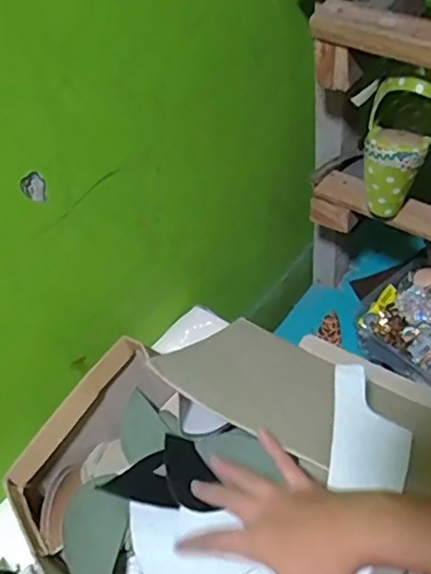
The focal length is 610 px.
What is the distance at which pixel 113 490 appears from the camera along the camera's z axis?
0.53m

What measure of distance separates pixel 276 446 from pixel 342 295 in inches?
18.48

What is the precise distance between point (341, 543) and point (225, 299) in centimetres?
47.0

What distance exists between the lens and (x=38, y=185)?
1.540ft

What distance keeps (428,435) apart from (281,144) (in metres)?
0.39

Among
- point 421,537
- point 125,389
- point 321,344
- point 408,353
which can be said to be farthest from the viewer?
point 408,353

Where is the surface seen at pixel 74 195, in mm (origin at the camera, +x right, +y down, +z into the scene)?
(-115, -75, 509)

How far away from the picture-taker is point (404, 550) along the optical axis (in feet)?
1.25

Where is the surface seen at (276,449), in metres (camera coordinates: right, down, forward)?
(0.049, 0.129, 0.485)

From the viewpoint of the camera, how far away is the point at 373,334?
2.529ft

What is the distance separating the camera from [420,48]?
0.50m

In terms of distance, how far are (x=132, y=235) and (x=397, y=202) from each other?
0.27 m

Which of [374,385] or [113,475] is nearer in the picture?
[113,475]

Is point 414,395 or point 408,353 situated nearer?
point 414,395

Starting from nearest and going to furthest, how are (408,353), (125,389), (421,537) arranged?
(421,537), (125,389), (408,353)

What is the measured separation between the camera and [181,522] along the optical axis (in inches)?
19.55

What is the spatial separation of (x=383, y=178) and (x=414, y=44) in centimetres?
13.4

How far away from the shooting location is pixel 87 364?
616 mm

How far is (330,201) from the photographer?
0.69 m

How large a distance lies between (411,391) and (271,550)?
276 millimetres

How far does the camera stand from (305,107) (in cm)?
71.6

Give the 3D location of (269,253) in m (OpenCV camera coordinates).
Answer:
(0.076, -0.047, 0.848)
